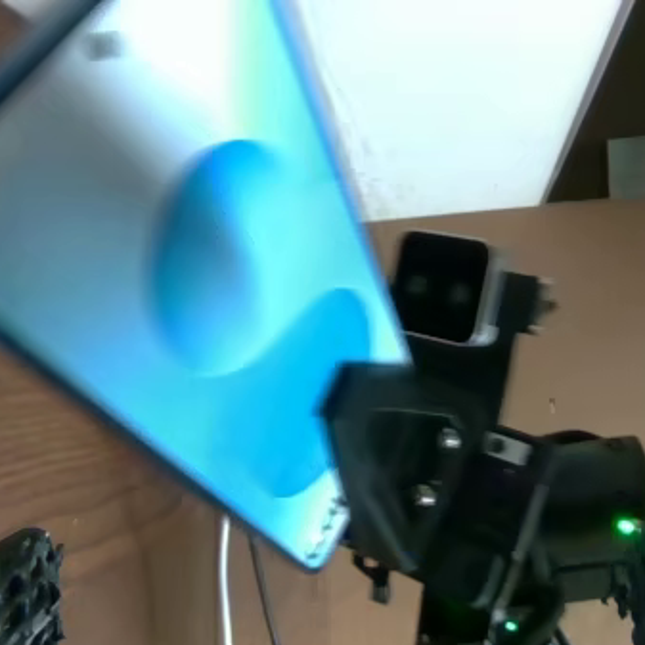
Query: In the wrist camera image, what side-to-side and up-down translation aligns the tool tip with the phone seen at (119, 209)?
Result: left: 3.1 cm, up: 5.1 cm
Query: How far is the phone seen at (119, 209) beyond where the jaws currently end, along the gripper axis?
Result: 1.7 cm
